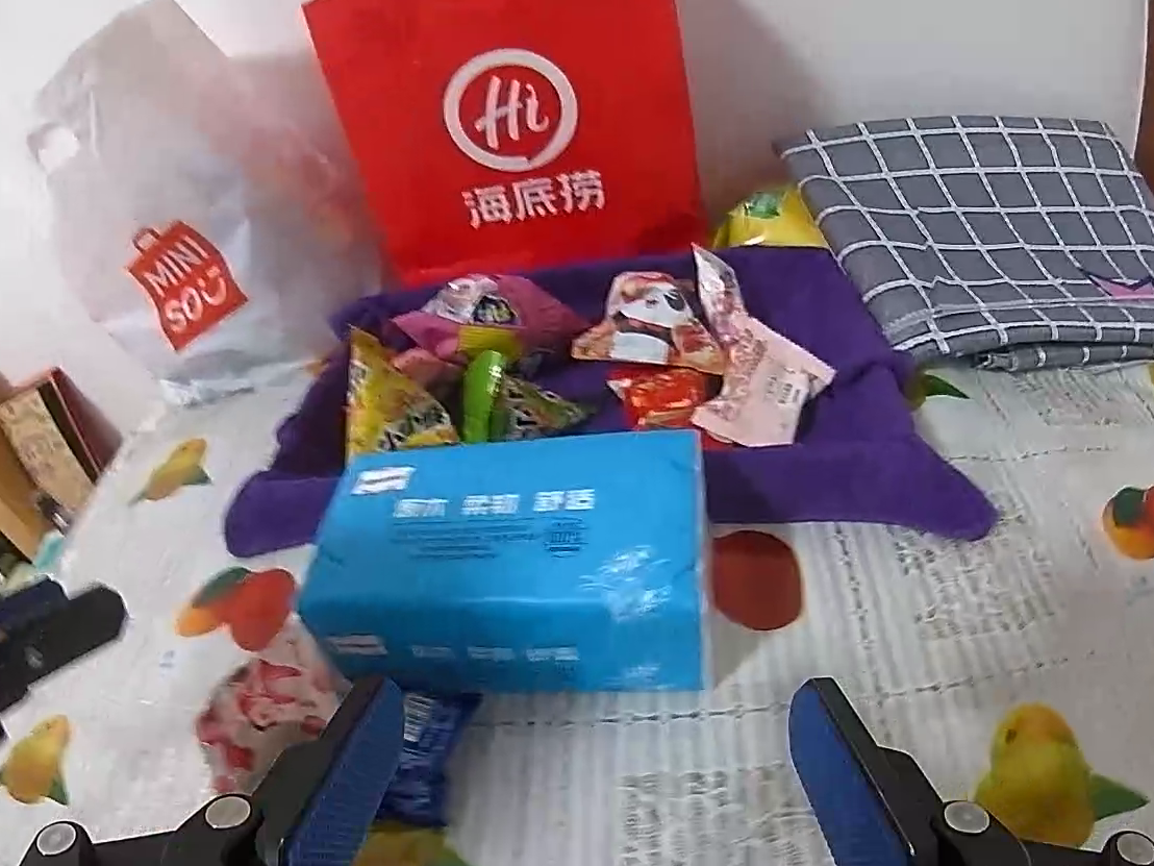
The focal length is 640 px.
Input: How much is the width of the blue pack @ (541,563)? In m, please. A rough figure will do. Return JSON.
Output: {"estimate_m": 0.10}
